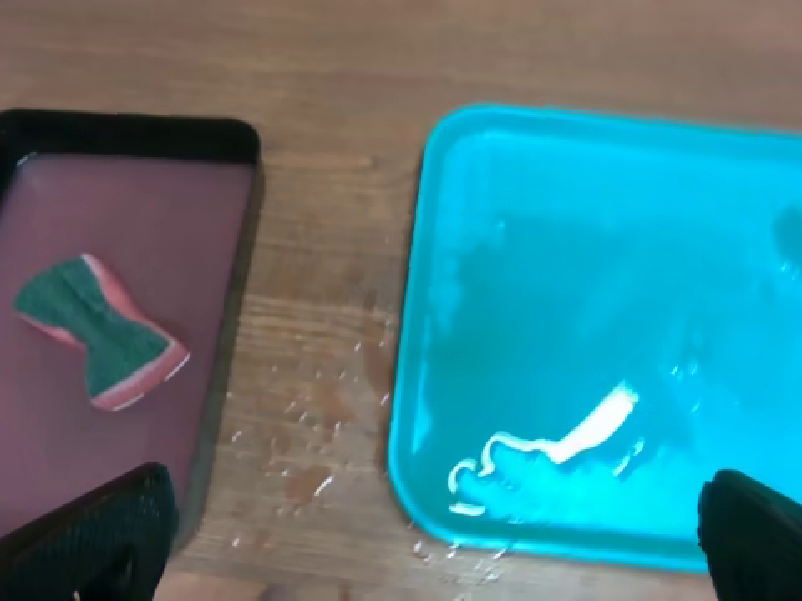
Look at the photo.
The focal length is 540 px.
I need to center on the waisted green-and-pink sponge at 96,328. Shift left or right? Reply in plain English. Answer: Horizontally, the waisted green-and-pink sponge at 96,328 is offset from the gripper to the left.
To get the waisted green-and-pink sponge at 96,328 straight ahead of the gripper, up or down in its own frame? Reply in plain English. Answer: For pointing at the waisted green-and-pink sponge at 96,328, the required vertical shift in gripper coordinates is down.
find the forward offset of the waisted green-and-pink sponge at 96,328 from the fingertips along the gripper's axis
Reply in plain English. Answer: Along where the gripper points, the separation between its tips and the waisted green-and-pink sponge at 96,328 is 19.2 cm.
